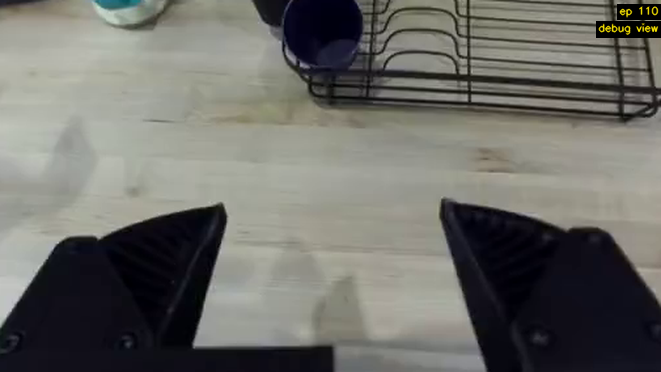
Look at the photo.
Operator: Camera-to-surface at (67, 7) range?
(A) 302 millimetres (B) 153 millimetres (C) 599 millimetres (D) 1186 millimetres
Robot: (C)
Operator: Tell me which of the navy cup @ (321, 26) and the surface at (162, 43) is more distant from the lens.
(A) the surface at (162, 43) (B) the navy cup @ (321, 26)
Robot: (A)
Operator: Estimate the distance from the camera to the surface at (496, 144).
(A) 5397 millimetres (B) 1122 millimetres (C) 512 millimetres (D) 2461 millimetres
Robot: (C)
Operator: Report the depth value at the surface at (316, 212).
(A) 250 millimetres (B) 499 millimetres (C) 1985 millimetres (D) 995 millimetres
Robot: (B)
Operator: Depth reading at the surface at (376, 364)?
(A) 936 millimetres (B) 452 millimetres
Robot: (B)
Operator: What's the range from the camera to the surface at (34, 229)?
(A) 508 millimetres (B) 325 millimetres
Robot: (A)
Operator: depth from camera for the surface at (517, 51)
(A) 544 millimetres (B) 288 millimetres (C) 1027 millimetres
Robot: (A)
